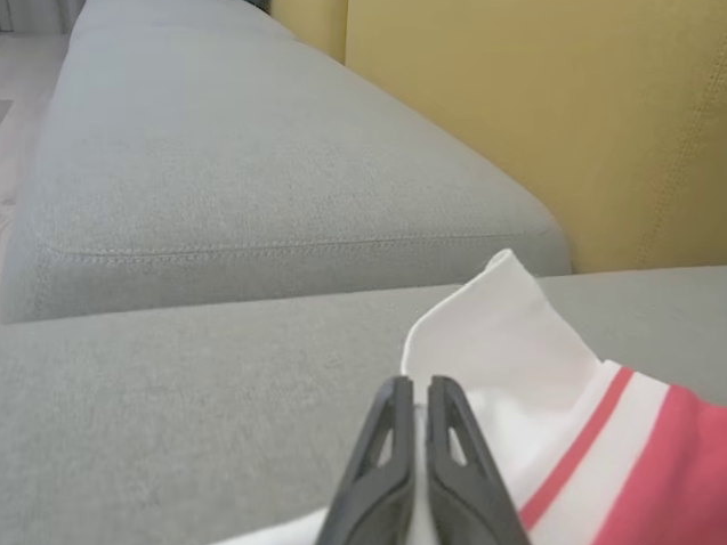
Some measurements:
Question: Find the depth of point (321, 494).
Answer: ~20.5 cm

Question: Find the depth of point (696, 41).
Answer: ~53.2 cm

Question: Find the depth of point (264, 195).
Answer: ~54.3 cm

